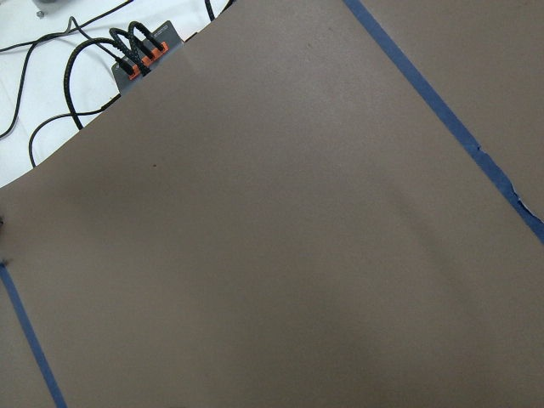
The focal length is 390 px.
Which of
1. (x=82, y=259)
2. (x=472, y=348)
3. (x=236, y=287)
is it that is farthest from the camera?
(x=82, y=259)

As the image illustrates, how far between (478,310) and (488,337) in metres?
0.019

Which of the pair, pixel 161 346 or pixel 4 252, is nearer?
pixel 161 346

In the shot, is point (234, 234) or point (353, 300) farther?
point (234, 234)

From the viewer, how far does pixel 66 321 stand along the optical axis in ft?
1.156

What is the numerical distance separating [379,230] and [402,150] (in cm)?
6.3

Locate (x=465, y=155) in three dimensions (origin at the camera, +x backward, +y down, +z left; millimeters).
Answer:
(-286, -34, -140)

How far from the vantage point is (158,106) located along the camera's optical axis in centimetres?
35.9

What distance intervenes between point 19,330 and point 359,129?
1.165ft

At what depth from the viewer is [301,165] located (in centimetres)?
31.7

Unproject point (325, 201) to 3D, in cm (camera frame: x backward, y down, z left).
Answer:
(-30.8, -0.1, -4.1)

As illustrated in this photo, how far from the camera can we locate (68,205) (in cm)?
36.9

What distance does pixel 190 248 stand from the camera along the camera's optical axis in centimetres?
33.2

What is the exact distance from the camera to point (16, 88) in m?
0.544

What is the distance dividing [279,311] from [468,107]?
0.686 feet

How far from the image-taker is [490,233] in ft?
0.902

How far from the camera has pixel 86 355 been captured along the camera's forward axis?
0.343 m

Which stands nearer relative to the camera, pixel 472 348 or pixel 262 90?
pixel 472 348

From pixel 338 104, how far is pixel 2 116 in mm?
486

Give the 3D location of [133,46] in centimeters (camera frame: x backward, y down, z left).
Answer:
(-39.2, -15.6, 14.0)

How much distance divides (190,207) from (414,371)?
213 millimetres

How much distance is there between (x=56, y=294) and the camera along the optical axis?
0.359 m

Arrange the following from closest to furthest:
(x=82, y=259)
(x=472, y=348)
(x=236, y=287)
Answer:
(x=472, y=348) < (x=236, y=287) < (x=82, y=259)
